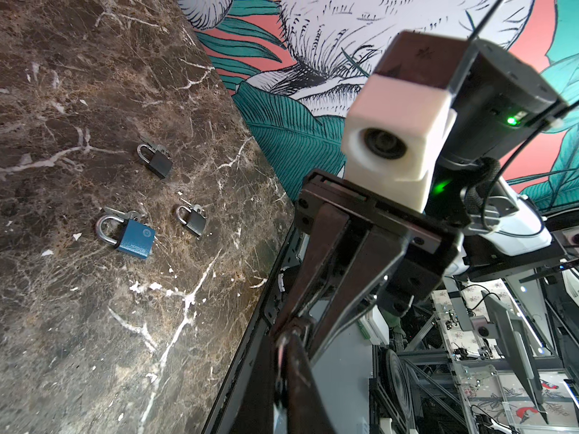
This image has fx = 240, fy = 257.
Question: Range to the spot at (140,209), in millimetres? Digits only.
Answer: 313

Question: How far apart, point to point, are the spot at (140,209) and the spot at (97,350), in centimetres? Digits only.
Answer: 15.4

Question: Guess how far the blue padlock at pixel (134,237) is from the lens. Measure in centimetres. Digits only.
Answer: 28.3

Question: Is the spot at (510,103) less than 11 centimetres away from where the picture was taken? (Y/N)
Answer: N

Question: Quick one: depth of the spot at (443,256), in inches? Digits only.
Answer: 5.8

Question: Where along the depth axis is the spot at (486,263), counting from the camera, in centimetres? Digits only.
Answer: 39.1

